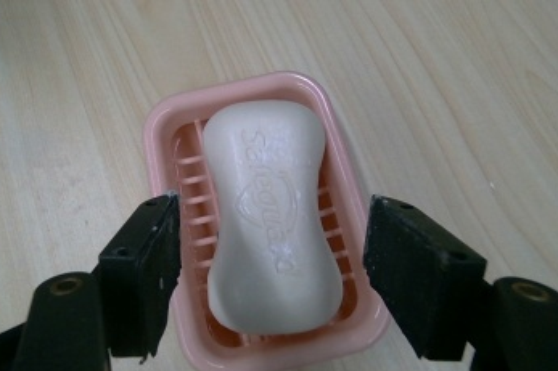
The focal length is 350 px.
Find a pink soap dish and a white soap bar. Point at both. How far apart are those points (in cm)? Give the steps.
Pink soap dish: pixel (230, 357), depth: about 13.1 cm
White soap bar: pixel (274, 275), depth: about 12.2 cm
Offset in the image plane: about 3.6 cm
Depth offset = 13.1 - 12.2 = 0.9 cm
Distance = sqrt(offset in the image plane^2 + depth offset^2) = sqrt(3.6^2 + 0.9^2) = 3.7 cm
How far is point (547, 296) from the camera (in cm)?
6.3
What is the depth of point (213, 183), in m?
0.15
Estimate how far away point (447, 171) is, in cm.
17.9
